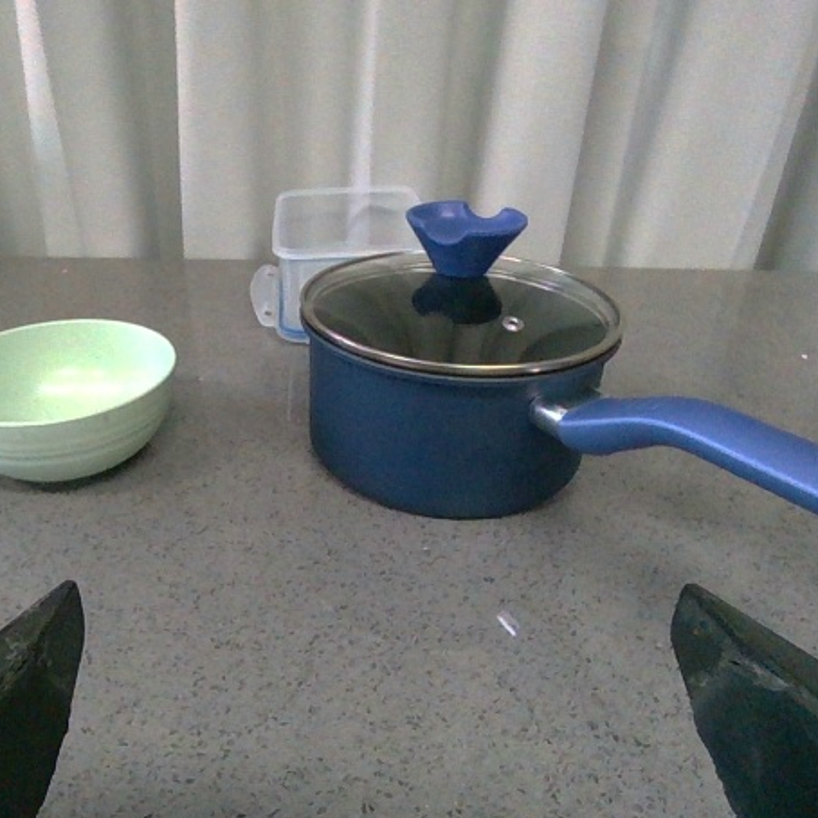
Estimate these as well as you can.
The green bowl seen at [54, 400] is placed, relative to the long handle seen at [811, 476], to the left in this shot.
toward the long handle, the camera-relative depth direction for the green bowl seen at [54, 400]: closer
